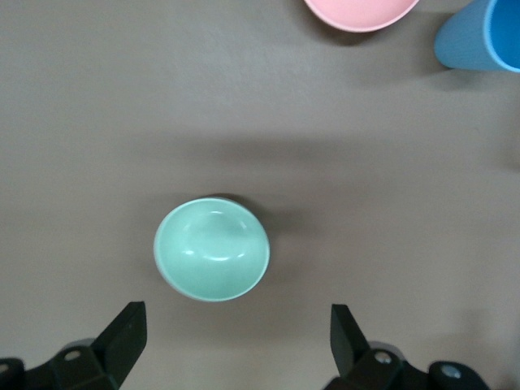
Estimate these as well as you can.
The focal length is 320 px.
Query: in the image, relative to the pink bowl at pixel (361, 12), is the blue cup at pixel (479, 36) left or right?
Result: right
Query: Relative to the pink bowl at pixel (361, 12), tell me if the pale green bowl at pixel (213, 249) is right or left in the image.
Result: left
Query: to bring the pale green bowl at pixel (213, 249) to the blue cup at pixel (479, 36), closer to camera or farther from camera?
Result: closer
Query: Along the gripper's pointing axis, does a displacement of 12 cm bring the fingertips beyond the plane level with the pink bowl at pixel (361, 12)? Answer yes or no.
Result: No
Query: In the image, should the blue cup at pixel (479, 36) move up or down to reach the pale green bowl at pixel (213, 249)?
Result: down
